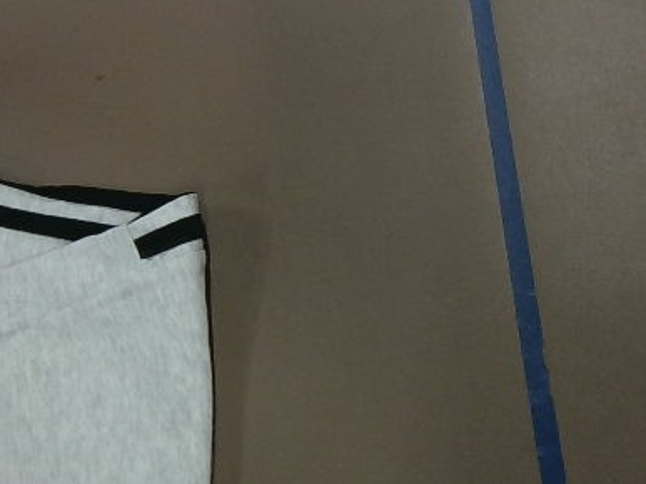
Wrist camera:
Depth estimate for point (52, 316), please.
a. 400 mm
b. 575 mm

a. 400 mm

Which sits further from the lens, point (15, 418) or point (464, 449)?
a. point (464, 449)
b. point (15, 418)

b. point (15, 418)

Which of the two, point (338, 75) or point (588, 236), is further from the camera?
a. point (588, 236)
b. point (338, 75)

b. point (338, 75)

Estimate depth: point (591, 297).
a. 327 mm
b. 496 mm
c. 751 mm

a. 327 mm

Could you estimate how far point (206, 361) is from the camera?
a. 365 mm
b. 789 mm
c. 537 mm

a. 365 mm

How far are point (206, 361) and point (15, 418) from each other?
a. 146 mm
b. 207 mm
c. 295 mm
d. 103 mm

d. 103 mm

